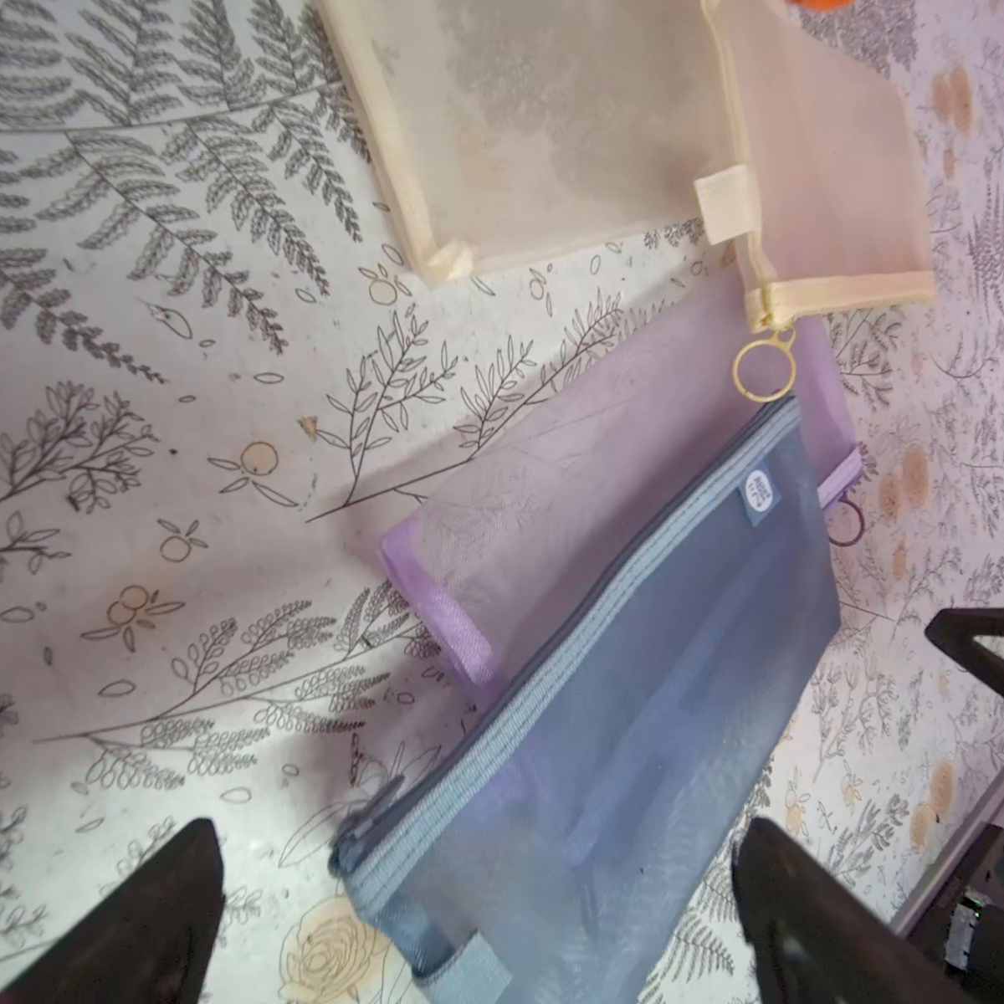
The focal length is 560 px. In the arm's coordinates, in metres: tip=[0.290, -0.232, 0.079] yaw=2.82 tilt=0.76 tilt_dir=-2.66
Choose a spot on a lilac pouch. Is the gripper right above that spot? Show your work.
Lilac pouch: pixel (499, 555)
Where the gripper would land: (351, 733)
Error right in the picture ≈ 0.046 m
Error up in the picture ≈ 0.044 m
Picture right, in the arm's axes = (cos(yaw), sin(yaw)) = (cos(2.82), sin(2.82)) = (-0.949, 0.316)
Picture up, in the arm's axes = (-sin(yaw), cos(yaw)) = (-0.316, -0.949)
Move = error right * picture right + error up * picture up = 0.046 * (-0.949, 0.316) + 0.044 * (-0.316, -0.949) = (-0.058, -0.027) m
Target = tip + move = (0.290, -0.232) + (-0.058, -0.027) = (0.232, -0.259) m
Length of the move = sqrt((-0.058)^2 + (-0.027)^2) = 0.064 m
Lined up (within 0.02 m)? 0.064 >= 0.02, so no
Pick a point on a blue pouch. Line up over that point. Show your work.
Blue pouch: pixel (527, 869)
Where the gripper would land: (351, 733)
Error right in the picture ≈ 0.045 m
Error up in the picture ≈ -0.039 m
Picture right, in the arm's axes = (cos(yaw), sin(yaw)) = (cos(2.82), sin(2.82)) = (-0.949, 0.316)
Picture up, in the arm's axes = (-sin(yaw), cos(yaw)) = (-0.316, -0.949)
Move = error right * picture right + error up * picture up = 0.045 * (-0.949, 0.316) + (-0.039) * (-0.316, -0.949) = (-0.030, 0.051) m
Target = tip + move = (0.290, -0.232) + (-0.030, 0.051) = (0.260, -0.181) m
Length of the move = sqrt((-0.030)^2 + 0.051^2) = 0.059 m
Lined up before moving (within 0.02 m)? 0.059 >= 0.02, so no
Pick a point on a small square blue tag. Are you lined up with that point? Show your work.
Small square blue tag: pixel (761, 493)
Where the gripper would land: (351, 733)
Error right in the picture ≈ 0.149 m
Error up in the picture ≈ 0.065 m
Picture right, in the arm's axes = (cos(yaw), sin(yaw)) = (cos(2.82), sin(2.82)) = (-0.949, 0.316)
Picture up, in the arm's axes = (-sin(yaw), cos(yaw)) = (-0.316, -0.949)
Move = error right * picture right + error up * picture up = 0.149 * (-0.949, 0.316) + 0.065 * (-0.316, -0.949) = (-0.162, -0.015) m
Target = tip + move = (0.290, -0.232) + (-0.162, -0.015) = (0.128, -0.247) m
Length of the move = sqrt((-0.162)^2 + (-0.015)^2) = 0.163 m
Lined up (within 0.02 m)? 0.163 >= 0.02, so no
